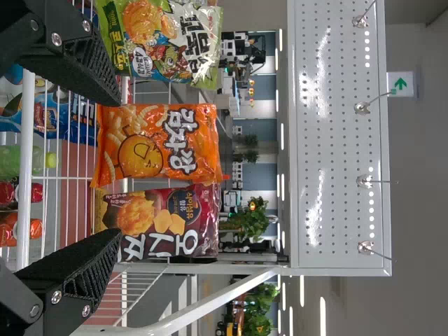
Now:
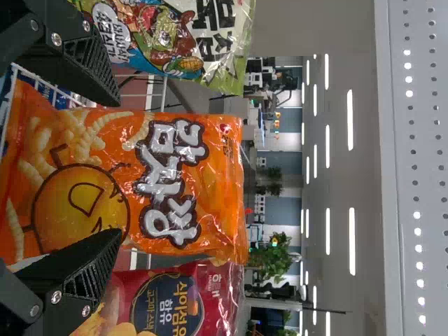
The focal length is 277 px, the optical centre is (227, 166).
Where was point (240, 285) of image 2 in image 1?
[219, 197]
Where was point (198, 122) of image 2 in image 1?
[192, 109]
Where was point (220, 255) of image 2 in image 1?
[208, 178]
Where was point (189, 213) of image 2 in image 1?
[191, 157]
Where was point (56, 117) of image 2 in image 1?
[121, 111]
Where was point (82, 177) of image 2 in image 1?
[139, 140]
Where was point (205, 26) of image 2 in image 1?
[192, 53]
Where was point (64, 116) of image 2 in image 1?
[125, 110]
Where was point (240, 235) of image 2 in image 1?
[217, 168]
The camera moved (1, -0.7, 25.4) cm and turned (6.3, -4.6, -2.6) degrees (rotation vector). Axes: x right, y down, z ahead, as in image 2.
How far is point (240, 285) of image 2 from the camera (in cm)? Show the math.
Match in image 1: (219, 197)
Lens distortion: small
With the camera's turn undone = (219, 197) rotated by (-6.3, 4.6, 2.6) degrees = (239, 228)
Parallax in y = 228 - 285 = -57 px
Pixels from centre = 228 - 166 = 62 px
Depth = (focal length · move down - pixels from centre · move ahead) / parallax = (277 · (-0.7) - 62 · 25.4) / (-57) = (-193.9 - 1574.8) / (-57) = -1768.7 / (-57) = 31.0 cm
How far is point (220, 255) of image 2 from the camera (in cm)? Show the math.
Match in image 1: (208, 178)
Lens distortion: small
With the camera's turn undone = (208, 178) rotated by (-6.3, 4.6, 2.6) degrees = (229, 208)
Parallax in y = 208 - 255 = -47 px
Pixels from centre = 208 - 166 = 42 px
Depth = (focal length · move down - pixels from centre · move ahead) / parallax = (277 · (-0.7) - 42 · 25.4) / (-47) = (-193.9 - 1066.8) / (-47) = -1260.7 / (-47) = 26.8 cm
